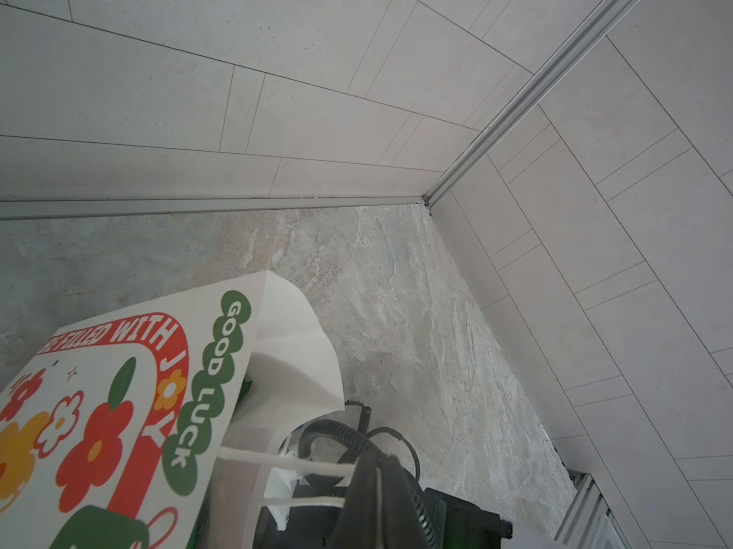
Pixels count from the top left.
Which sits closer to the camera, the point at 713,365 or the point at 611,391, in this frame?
The point at 713,365
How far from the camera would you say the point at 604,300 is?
59.0 cm
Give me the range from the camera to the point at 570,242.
61.9 cm
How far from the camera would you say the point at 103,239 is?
38.5 cm
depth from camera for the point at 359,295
55.3 cm
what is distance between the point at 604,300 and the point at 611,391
17.7 cm
